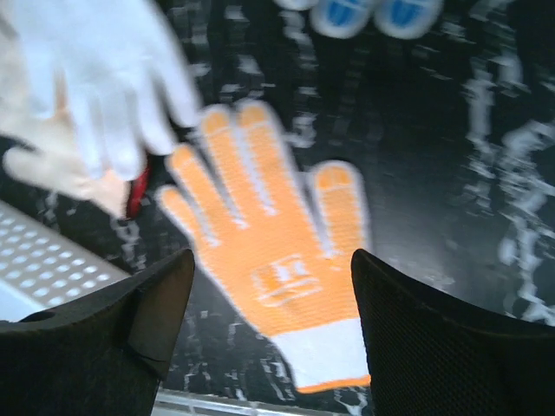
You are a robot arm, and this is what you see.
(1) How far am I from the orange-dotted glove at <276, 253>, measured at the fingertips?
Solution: 4.3 inches
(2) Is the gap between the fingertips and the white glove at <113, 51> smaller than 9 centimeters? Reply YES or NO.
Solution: NO
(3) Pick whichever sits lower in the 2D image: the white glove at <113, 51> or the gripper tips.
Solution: the gripper tips
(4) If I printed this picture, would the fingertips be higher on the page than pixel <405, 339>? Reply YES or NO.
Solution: YES
